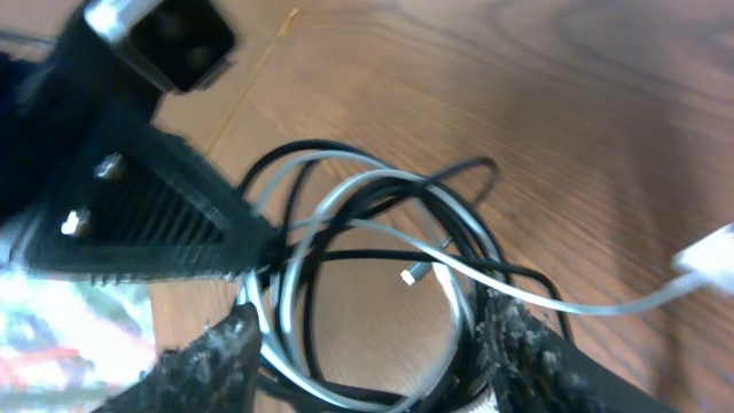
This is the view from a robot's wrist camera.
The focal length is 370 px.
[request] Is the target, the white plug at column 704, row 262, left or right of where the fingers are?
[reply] Right, I think.
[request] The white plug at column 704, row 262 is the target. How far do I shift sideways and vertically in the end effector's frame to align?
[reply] Move 7.6 inches right and 1.8 inches down.
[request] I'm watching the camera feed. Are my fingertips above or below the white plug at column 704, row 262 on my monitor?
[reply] In the camera image, the fingertips are below the white plug at column 704, row 262.
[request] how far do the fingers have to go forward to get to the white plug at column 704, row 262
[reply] Roughly 4.2 inches.
